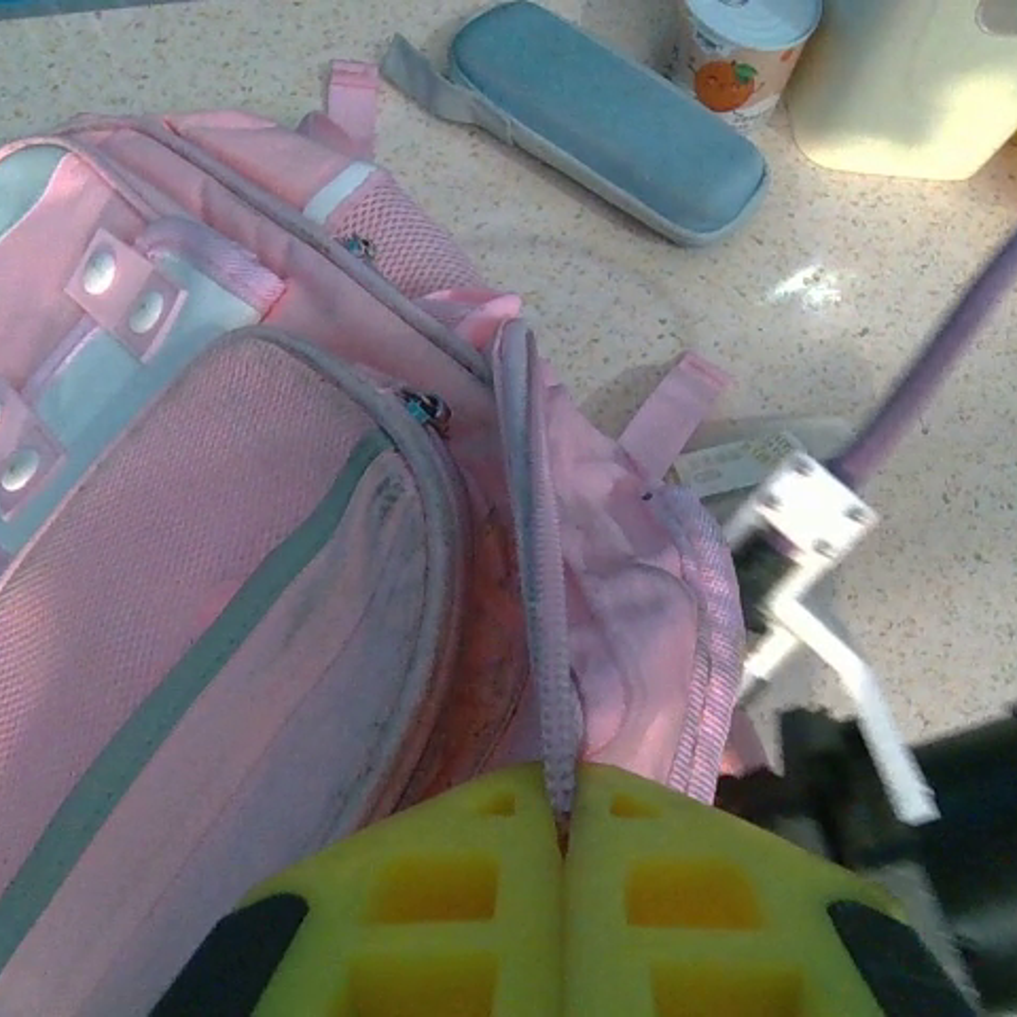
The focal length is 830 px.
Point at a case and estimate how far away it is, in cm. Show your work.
Location: (585, 117)
Edges: (453, 42), (759, 205)
Span in the image = √((759 - 453)² + (205 - 42)²) = 347 px
Physical span ≈ 18.1 cm
Distance = focal length · physical span / span in the image = 830 · 18.1 / 347 = 43.3 cm
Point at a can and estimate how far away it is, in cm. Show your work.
Location: (744, 43)
Edges: (685, 61), (797, 61)
Span in the image = 797 - 685 = 112 px
Physical span ≈ 5.8 cm
Distance = focal length · physical span / span in the image = 830 · 5.8 / 112 = 43.0 cm
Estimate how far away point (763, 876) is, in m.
0.067
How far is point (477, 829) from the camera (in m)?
0.074
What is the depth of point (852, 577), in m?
0.384
